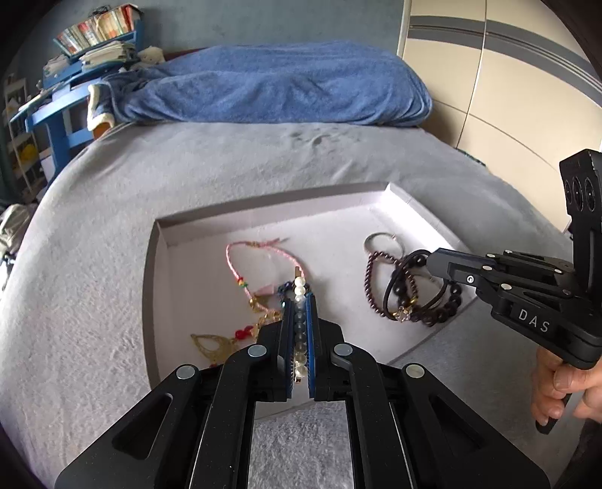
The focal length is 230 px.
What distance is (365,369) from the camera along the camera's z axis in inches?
2.60

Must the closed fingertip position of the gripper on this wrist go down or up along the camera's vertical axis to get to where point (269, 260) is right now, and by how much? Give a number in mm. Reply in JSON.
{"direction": "up", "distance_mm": 23}

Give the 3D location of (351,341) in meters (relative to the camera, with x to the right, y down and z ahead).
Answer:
(0.038, 0.070, 0.163)

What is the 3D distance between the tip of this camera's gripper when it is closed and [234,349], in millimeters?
60

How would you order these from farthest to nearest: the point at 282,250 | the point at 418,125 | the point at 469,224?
1. the point at 418,125
2. the point at 469,224
3. the point at 282,250

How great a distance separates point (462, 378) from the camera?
0.136m

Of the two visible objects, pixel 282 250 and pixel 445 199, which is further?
pixel 445 199

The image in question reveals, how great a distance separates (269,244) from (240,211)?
4.5 cm

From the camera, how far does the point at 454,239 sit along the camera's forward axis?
220 millimetres

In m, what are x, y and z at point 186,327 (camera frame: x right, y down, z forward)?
(-0.088, 0.061, 0.155)

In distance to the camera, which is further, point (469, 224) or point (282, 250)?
point (469, 224)

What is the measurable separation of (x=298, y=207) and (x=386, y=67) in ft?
2.984

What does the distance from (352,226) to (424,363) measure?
168 millimetres

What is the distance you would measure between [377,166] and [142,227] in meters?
0.429

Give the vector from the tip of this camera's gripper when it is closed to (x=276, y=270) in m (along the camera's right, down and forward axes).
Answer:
(-0.022, -0.015, 0.078)

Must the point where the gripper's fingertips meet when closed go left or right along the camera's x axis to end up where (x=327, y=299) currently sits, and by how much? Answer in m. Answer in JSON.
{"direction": "right", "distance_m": 0.022}

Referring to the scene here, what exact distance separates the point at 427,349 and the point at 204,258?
21.7 centimetres

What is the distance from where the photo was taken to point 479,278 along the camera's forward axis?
0.112 m

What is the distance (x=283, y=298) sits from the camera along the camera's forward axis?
18.2 centimetres

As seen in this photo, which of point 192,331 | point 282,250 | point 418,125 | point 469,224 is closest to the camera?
point 192,331

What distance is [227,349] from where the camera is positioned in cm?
14.5

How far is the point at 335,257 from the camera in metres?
0.227

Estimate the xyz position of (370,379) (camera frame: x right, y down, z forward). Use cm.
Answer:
(2.1, 4.1, 6.1)

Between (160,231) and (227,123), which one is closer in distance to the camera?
(160,231)

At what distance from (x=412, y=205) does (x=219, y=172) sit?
294 mm

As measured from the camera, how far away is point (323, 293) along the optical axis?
0.640 feet

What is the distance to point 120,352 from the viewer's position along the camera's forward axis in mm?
128
